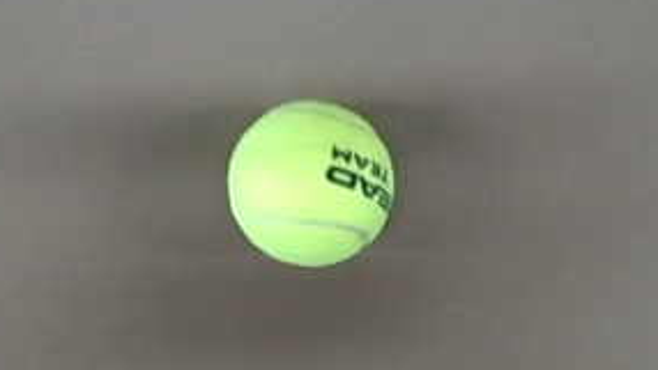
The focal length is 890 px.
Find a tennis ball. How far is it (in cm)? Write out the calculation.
Pixel: (311, 178)
Edge pixels: (228, 183), (392, 183)
Size in pixels = 392 − 228 = 164 px
Real size ≈ 6.2 cm
Depth = focal length × real size ÷ size in pixels = 890 × 6.2 ÷ 164 = 33.6 cm
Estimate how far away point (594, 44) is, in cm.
36.7
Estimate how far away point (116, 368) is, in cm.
41.1
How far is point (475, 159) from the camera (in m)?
0.381
